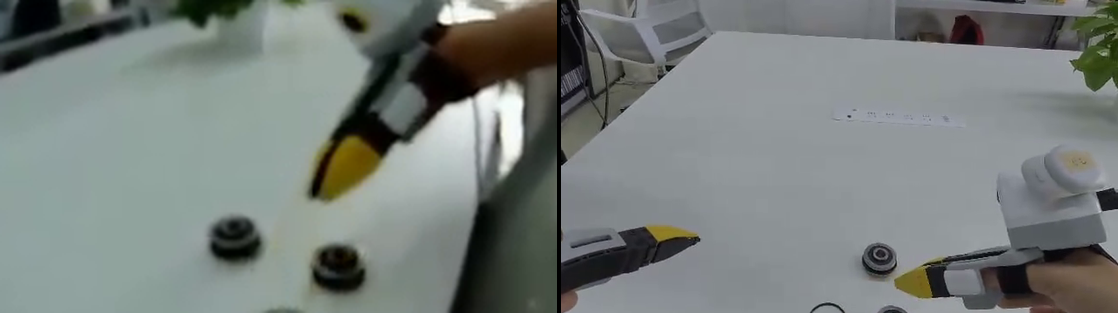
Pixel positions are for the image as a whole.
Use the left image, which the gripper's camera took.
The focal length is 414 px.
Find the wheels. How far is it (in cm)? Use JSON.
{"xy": [233, 238], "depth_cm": 32.7}
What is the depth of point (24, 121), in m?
0.62
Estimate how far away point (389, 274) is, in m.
0.31
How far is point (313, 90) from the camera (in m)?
0.70
